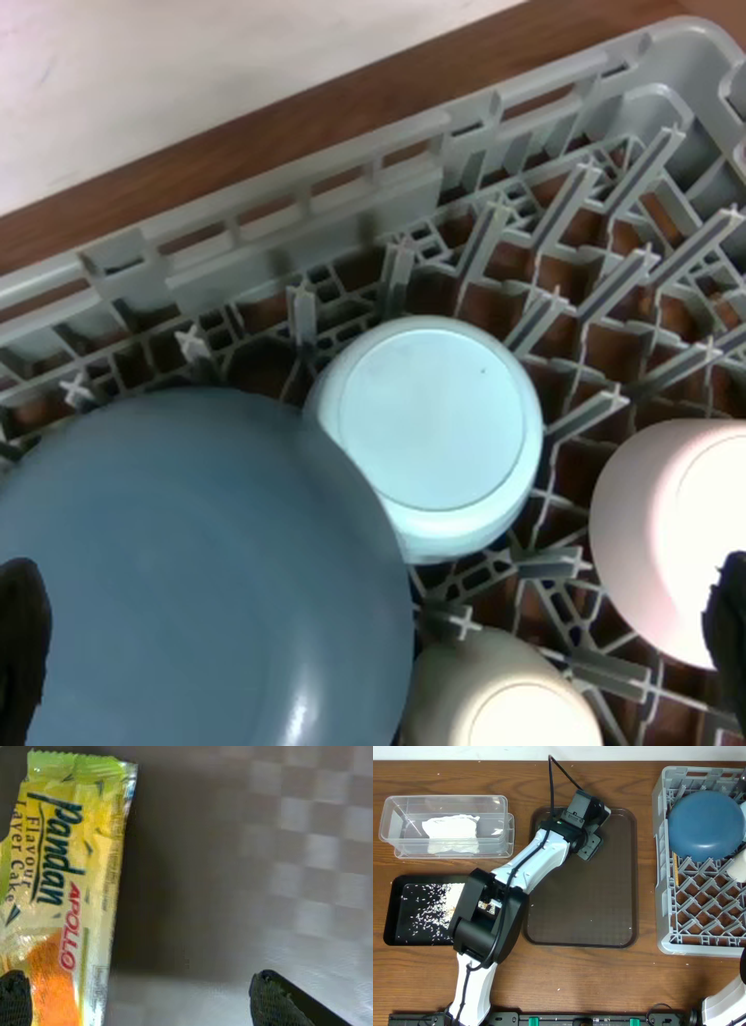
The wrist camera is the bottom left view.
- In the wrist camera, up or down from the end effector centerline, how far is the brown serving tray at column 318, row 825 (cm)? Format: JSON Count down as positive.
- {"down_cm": -2.3}
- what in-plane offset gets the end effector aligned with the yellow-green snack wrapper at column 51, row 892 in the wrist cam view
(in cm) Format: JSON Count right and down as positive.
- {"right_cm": -2.7, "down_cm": -1.0}
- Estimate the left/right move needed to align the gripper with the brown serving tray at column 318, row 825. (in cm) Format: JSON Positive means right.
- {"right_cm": 6.8}
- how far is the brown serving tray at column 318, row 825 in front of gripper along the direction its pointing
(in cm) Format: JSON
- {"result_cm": 5.9}
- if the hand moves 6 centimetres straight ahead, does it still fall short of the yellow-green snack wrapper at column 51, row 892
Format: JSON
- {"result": false}
